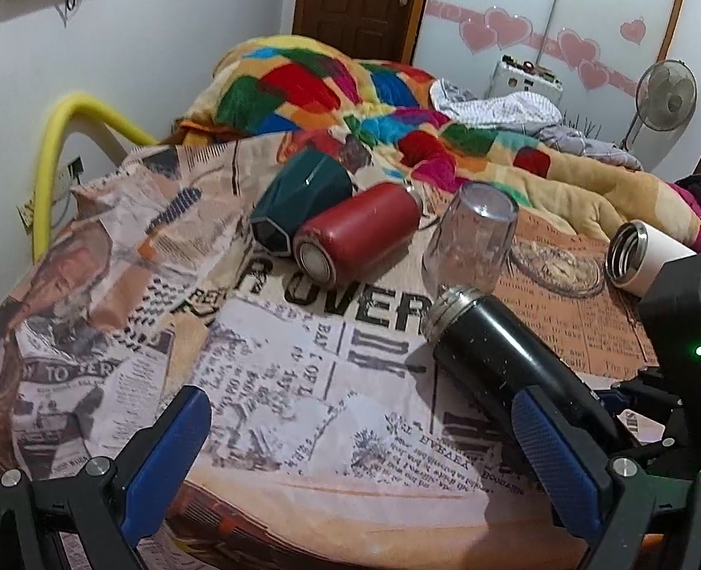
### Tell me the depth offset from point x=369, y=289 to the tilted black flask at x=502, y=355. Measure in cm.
-10.9cm

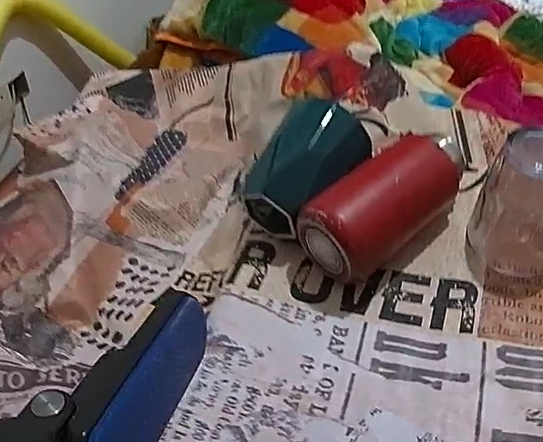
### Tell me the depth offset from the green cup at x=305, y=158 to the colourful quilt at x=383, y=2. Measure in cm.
45.4cm

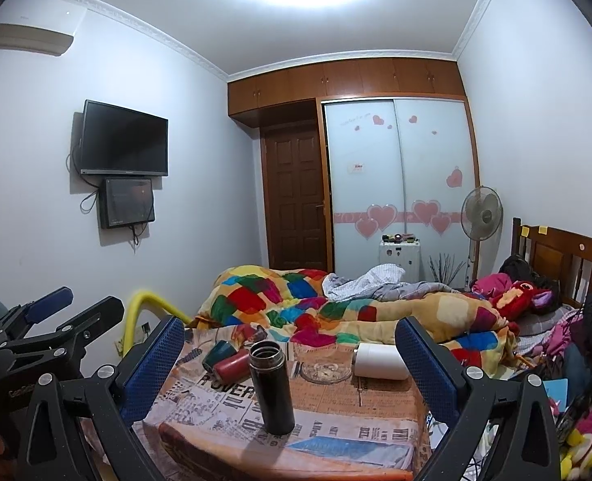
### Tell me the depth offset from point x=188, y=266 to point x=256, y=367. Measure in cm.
-156.5cm

